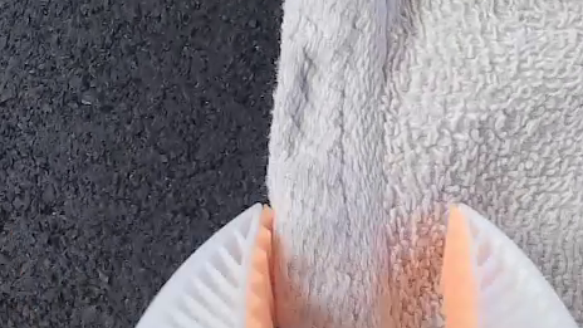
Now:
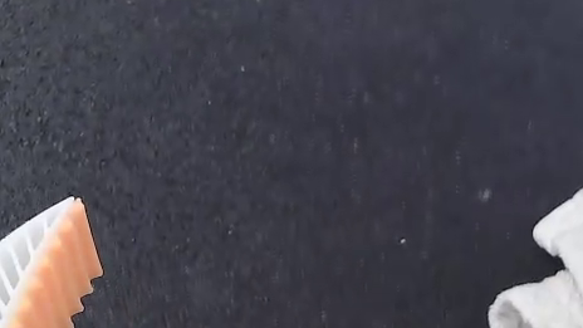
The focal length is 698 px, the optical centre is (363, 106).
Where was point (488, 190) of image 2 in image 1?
out of view
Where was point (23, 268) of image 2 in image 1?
on the gripper
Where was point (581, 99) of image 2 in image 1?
out of view
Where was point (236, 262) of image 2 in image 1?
out of view
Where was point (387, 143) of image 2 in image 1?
out of view
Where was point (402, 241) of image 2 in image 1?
out of view
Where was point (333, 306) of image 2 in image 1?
out of view
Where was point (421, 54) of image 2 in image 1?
out of view
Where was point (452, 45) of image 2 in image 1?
out of view
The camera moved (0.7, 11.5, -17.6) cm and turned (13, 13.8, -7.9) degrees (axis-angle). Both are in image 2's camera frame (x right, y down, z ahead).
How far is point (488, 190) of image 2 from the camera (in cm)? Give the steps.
Match in image 1: out of view, so can't triangulate
Estimated depth ~ 24.6 cm
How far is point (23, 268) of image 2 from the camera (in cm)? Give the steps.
Match in image 1: it moves with the camera, so can't triangulate
Estimated depth ~ 10.1 cm
